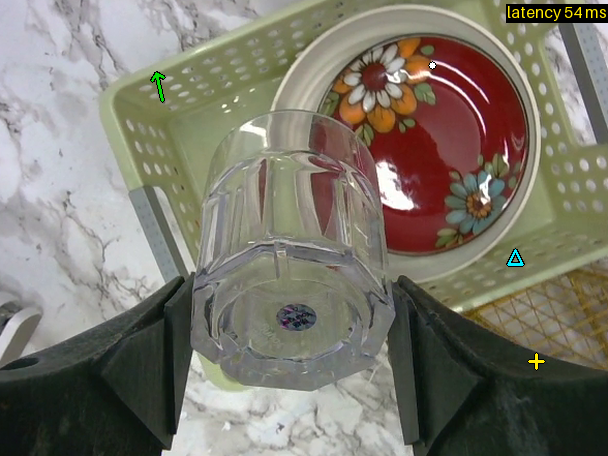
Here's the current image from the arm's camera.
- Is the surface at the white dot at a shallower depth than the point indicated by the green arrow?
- no
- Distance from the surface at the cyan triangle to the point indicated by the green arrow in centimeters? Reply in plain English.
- Just about 27.0 centimeters.
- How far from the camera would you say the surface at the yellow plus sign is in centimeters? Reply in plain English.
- About 7.0 centimeters.
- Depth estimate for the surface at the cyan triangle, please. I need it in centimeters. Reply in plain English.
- It's 28.5 centimeters away.
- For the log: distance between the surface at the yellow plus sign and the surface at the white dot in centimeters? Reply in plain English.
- It comes to 26.8 centimeters.
